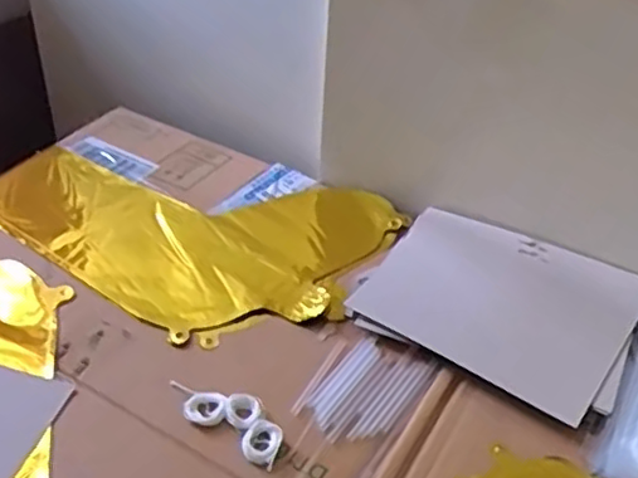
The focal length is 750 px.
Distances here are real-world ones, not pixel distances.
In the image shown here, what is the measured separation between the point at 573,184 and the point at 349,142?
0.674 feet

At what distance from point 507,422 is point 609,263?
0.21 meters

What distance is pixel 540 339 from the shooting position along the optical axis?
23.09 inches

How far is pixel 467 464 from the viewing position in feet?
1.66

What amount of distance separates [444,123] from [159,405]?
0.35 metres

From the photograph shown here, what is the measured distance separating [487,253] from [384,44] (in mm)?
204

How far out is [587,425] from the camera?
53.7 cm

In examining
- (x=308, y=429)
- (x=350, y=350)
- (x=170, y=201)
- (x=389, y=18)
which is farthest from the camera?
(x=170, y=201)

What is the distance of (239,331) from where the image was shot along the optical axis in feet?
1.94

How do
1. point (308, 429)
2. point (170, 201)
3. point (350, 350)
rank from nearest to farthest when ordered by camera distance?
1. point (308, 429)
2. point (350, 350)
3. point (170, 201)

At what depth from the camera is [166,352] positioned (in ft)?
1.87

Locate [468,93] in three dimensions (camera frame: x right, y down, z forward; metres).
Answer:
(0.130, -0.127, 0.658)

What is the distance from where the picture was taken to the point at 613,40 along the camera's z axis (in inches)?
23.13

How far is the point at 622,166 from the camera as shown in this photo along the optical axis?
0.62 meters

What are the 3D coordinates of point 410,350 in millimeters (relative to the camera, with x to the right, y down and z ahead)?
(71, 86, 582)

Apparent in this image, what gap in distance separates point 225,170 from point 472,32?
285 mm

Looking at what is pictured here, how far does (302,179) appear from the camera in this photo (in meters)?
0.77

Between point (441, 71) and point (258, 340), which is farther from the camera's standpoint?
point (441, 71)

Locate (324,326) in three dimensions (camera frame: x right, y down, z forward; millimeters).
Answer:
(4, 70, 600)

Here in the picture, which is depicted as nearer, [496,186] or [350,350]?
[350,350]

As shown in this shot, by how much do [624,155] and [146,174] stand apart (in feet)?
1.49

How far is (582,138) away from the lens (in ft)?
2.05
